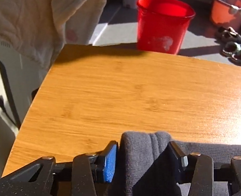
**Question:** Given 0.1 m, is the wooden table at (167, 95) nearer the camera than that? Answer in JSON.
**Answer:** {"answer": false}

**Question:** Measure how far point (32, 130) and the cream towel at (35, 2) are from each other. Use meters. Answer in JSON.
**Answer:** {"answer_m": 0.158}

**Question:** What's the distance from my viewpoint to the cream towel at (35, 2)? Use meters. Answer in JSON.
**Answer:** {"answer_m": 0.218}

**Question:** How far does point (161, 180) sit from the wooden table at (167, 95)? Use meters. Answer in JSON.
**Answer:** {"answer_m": 0.116}

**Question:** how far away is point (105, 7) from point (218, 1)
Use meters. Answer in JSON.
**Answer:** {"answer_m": 1.064}

